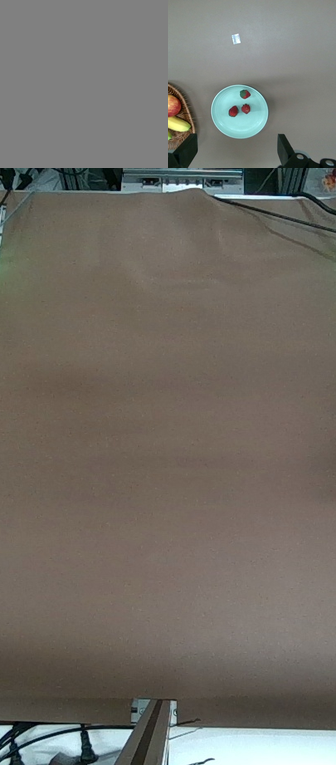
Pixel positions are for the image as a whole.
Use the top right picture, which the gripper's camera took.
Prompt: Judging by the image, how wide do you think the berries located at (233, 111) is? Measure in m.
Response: 0.037 m.

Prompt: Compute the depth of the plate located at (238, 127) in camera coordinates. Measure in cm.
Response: 50.3 cm.

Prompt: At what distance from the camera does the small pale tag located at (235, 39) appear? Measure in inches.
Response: 17.4 in.

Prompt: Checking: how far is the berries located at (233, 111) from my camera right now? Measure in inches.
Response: 18.3 in.

